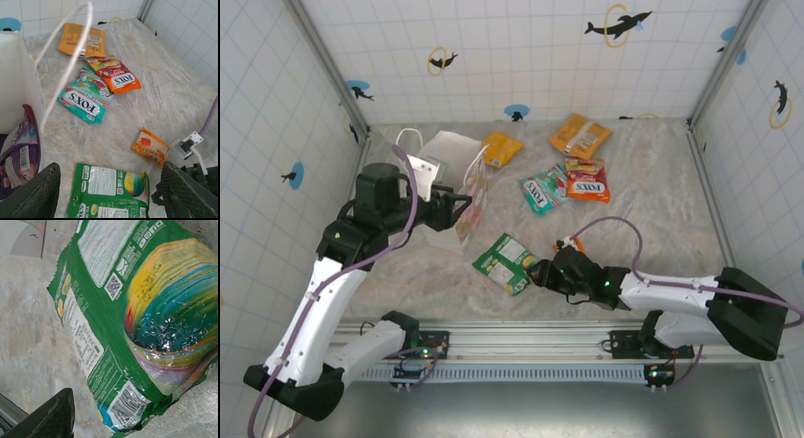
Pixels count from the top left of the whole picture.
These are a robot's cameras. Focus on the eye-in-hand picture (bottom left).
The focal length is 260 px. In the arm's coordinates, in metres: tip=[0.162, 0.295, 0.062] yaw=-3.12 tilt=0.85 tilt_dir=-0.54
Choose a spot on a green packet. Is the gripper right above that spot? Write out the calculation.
Green packet: at (144, 314)
Going straight down, the gripper lands at: (194, 384)
Gap right in the picture: about -0.022 m
Gap up in the picture: about 0.030 m
Picture right, in the arm's axes = (cos(yaw), sin(yaw)) = (cos(-3.12), sin(-3.12)) = (-1.000, -0.022)
Picture up, in the arm's axes = (-sin(yaw), cos(yaw)) = (0.022, -1.000)
Move = gap right * picture right + gap up * picture up = -0.022 * (-1.000, -0.022) + 0.030 * (0.022, -1.000) = (0.023, -0.030) m
New position = tip + move = (0.162, 0.295) + (0.023, -0.030) = (0.185, 0.265) m
Length of the move = sqrt(0.023^2 + (-0.030)^2) = 0.038 m
Lined up (within 0.02 m)? 0.038 >= 0.02, so no
